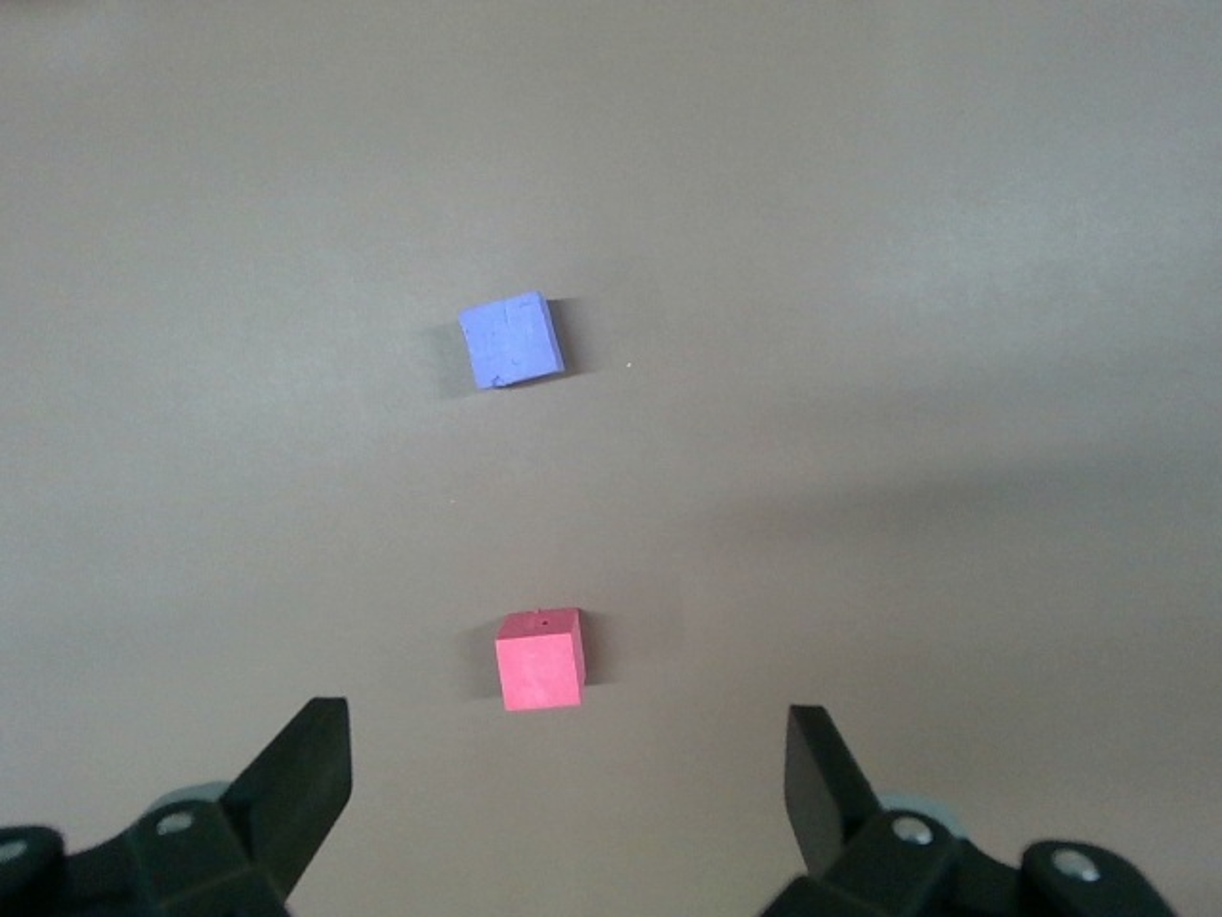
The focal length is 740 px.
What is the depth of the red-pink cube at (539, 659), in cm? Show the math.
Real size ≈ 8.0 cm
Edges: (537, 610), (543, 709)
Size in pixels = √((543 - 537)² + (709 - 610)²) = 99 px
Depth = focal length · real size / size in pixels = 740 · 8.0 / 99 = 59.8 cm
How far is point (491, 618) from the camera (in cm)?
62.8
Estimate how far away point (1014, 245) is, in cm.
58.0
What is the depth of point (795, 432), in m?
0.602
